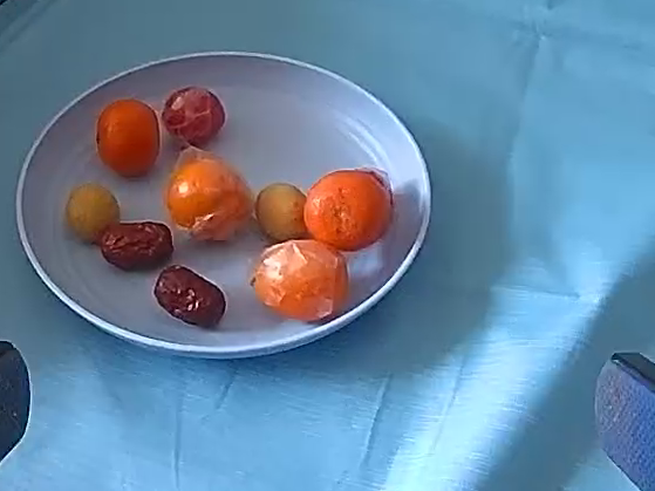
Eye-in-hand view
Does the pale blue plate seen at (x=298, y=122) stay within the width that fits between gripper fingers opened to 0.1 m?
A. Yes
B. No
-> B
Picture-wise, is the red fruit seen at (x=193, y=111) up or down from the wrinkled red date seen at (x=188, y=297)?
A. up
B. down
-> A
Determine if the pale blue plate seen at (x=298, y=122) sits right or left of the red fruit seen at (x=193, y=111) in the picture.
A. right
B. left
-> A
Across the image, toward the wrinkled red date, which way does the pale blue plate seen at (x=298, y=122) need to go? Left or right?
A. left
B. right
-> A
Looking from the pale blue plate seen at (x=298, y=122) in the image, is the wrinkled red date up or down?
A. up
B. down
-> B
